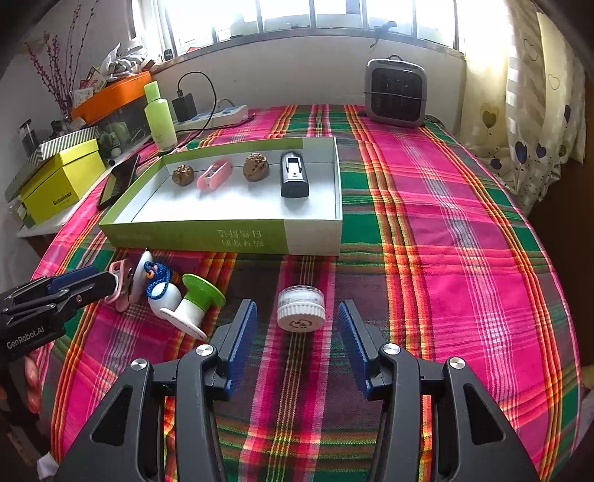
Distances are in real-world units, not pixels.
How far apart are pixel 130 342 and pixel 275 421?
0.122m

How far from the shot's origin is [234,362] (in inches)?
2.96

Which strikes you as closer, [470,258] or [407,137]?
[470,258]

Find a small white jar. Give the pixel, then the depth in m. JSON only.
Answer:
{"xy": [301, 310], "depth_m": 0.115}

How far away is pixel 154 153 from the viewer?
0.393m

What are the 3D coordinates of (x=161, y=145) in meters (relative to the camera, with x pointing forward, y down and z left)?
(0.374, -0.213, 0.273)

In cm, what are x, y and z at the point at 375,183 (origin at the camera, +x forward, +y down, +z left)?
(22.6, -7.0, -8.6)

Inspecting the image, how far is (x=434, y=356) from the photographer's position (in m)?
0.109

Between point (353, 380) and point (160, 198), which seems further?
point (160, 198)

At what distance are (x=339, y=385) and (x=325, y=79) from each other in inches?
25.79

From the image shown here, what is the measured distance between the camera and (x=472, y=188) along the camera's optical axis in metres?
0.216

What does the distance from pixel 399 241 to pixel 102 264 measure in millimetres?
302

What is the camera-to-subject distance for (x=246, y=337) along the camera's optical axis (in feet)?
0.313

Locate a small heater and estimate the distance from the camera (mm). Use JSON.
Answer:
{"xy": [395, 91], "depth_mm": 306}

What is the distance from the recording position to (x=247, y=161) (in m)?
0.228

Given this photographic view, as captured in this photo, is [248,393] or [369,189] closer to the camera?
[248,393]

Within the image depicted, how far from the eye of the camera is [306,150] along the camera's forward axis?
0.816 ft

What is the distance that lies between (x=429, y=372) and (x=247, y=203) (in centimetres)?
20.5

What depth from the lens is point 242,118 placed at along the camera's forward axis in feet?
1.452
